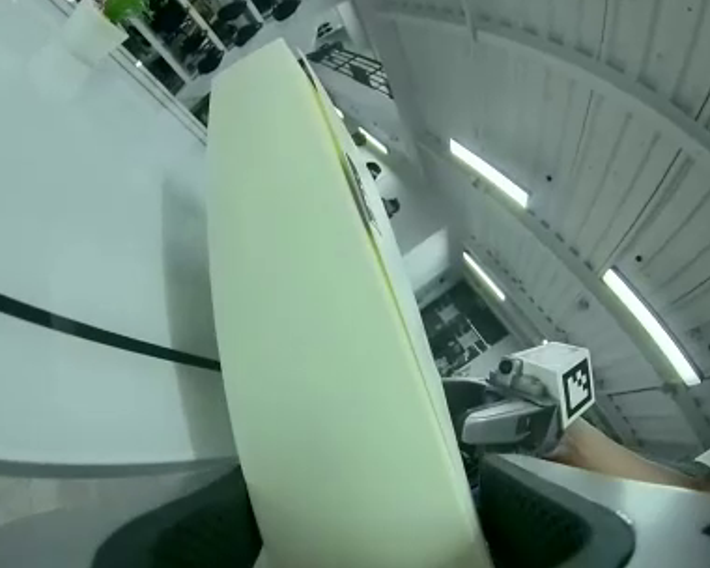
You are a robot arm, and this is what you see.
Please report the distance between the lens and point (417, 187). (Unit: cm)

approx. 505 cm

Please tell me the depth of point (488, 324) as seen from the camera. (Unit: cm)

approx. 484 cm

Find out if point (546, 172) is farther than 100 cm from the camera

yes

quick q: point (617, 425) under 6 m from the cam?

yes

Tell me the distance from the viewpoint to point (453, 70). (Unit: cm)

approx. 272 cm

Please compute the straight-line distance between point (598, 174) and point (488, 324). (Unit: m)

approx. 3.46 m

